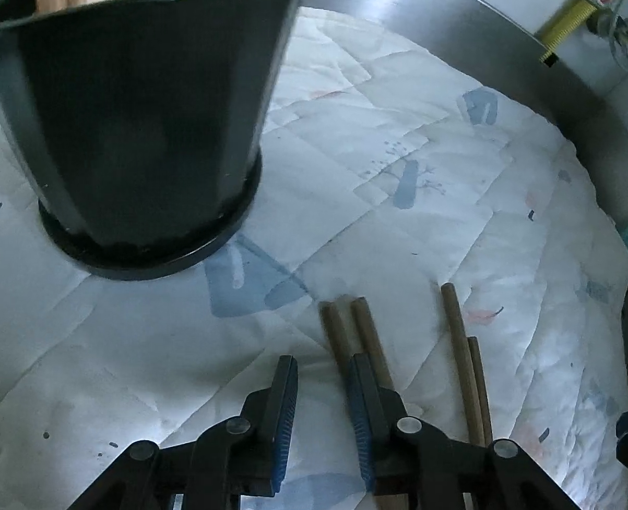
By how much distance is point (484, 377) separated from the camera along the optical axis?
5.80 inches

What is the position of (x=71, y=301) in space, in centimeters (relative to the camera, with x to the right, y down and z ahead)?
(-10.2, 1.7, 10.6)

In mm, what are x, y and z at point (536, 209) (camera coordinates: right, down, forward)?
(197, -44, 236)

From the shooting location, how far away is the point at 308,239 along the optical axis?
154mm

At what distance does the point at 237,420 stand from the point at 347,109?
0.201m

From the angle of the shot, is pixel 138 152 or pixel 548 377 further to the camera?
pixel 548 377

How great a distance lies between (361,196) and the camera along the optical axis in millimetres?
175

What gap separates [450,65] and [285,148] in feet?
0.625

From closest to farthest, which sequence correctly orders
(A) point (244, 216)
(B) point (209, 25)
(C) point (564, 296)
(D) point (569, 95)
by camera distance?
(B) point (209, 25), (A) point (244, 216), (C) point (564, 296), (D) point (569, 95)

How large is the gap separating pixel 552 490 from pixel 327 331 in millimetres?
107

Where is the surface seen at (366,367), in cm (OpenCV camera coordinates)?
(1.8, 3.9, 10.7)

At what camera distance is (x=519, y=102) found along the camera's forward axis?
0.284 metres

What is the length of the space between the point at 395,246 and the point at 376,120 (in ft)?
0.339

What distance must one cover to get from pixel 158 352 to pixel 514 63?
37.2 cm

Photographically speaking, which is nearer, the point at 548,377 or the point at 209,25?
the point at 209,25

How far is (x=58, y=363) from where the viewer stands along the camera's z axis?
0.306 ft

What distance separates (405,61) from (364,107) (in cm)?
5.6

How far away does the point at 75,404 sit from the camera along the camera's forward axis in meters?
0.089

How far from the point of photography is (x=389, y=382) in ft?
0.426

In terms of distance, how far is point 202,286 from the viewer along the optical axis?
128mm

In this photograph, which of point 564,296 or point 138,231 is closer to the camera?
point 138,231

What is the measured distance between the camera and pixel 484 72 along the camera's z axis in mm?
246

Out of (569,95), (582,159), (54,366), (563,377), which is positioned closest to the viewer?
(54,366)
